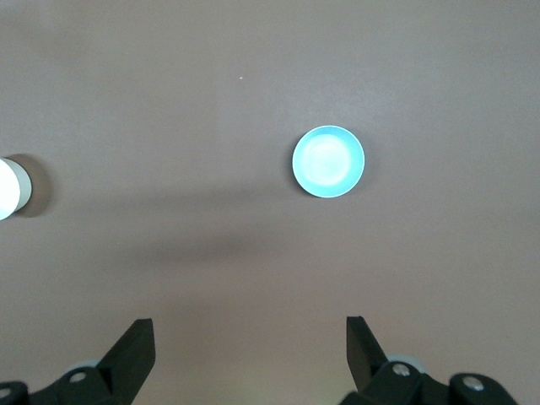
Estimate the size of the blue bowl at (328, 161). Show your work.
Real size: about 12.2 cm
Edge pixels: (292, 162), (364, 162)
Apparent size = 364 - 292 = 72 px
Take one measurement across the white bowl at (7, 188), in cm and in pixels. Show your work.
Real size: about 8.8 cm
Edge pixels: (16, 162), (16, 212)
Apparent size = 212 - 162 = 50 px
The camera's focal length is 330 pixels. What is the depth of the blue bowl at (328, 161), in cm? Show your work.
Distance = focal length * real size / apparent size = 330 * 12.2 / 72 = 55.9 cm
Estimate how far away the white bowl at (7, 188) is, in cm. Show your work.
Distance = focal length * real size / apparent size = 330 * 8.8 / 50 = 58.1 cm
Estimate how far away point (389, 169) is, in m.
0.582
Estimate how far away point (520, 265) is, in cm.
60.3
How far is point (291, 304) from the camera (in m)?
0.628
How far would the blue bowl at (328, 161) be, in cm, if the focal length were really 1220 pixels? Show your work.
Distance = focal length * real size / apparent size = 1220 * 12.2 / 72 = 206.7 cm
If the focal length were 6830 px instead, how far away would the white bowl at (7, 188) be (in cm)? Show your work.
Distance = focal length * real size / apparent size = 6830 * 8.8 / 50 = 1202.1 cm
